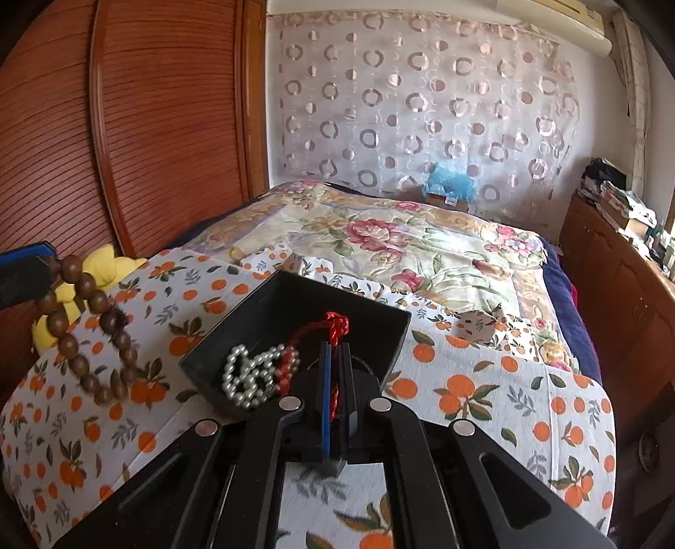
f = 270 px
Question: depth check: the point at x=411, y=69 vs the open black square box located at x=293, y=297, which is farther
Answer: point at x=411, y=69

Question: Give me the depth of the bed located at x=487, y=383. I need it in feet. Digits only.
Answer: 0.7

Question: How much distance separates the camera from the point at x=402, y=124? I need it in feet. Digits only.
Answer: 5.4

Question: Which is closer to where the photo was taken from, the point at x=445, y=424 or the point at x=284, y=59?
Answer: point at x=445, y=424

Question: Distance of the point at x=267, y=135 from camera < 10 feet? Answer yes or no.
Answer: yes

Question: How much is the distance from the bed located at x=487, y=383 to the open black square box located at x=293, y=297? I need it in feet. Digits only.
Answer: 0.7

Question: does the point at x=434, y=421 sit further than 0.2 feet away from the lens
Answer yes or no.
Answer: yes

